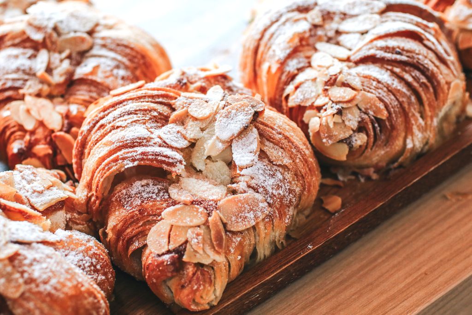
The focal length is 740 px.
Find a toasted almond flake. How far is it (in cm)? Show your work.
Pixel: (242, 210)
Opposite edges: (221, 215), (268, 205)
Apparent span = sqrt((268 - 221)**2 + (215 - 205)**2) = 48 px
True span ~ 2.0 cm
Distance from the camera = focal length * true span / apparent span = 740 * 2.0 / 48 = 30.8 cm
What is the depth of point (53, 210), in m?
0.309
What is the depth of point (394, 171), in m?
0.364
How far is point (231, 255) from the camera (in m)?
0.298
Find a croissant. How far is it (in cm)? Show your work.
Pixel: (192, 181)
Opposite edges: (75, 157), (311, 206)
Apparent span = sqrt((311 - 75)**2 + (206 - 157)**2) = 241 px
True span ~ 10.2 cm
Distance from the camera = focal length * true span / apparent span = 740 * 10.2 / 241 = 31.3 cm
